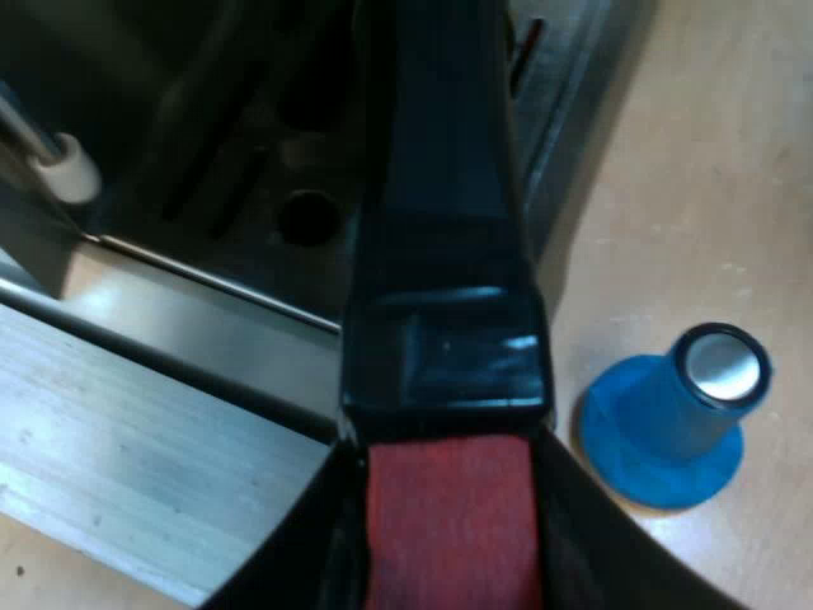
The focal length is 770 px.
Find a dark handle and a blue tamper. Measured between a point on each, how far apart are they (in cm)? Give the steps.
Dark handle: at (438, 253), depth ≈ 10.0 cm
Blue tamper: at (667, 418), depth ≈ 21.1 cm
Gap in the image plane ≈ 7.4 cm
Depth gap = 21.1 - 10.0 = 11.1 cm
Total distance = sqrt(gap in the image plane^2 + depth gap^2) = sqrt(7.4^2 + 11.1^2) = 13.3 cm
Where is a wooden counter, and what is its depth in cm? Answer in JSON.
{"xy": [713, 192], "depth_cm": 29.8}
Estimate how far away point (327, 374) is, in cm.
21.3
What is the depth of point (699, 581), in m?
0.077
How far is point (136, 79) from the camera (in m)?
0.229
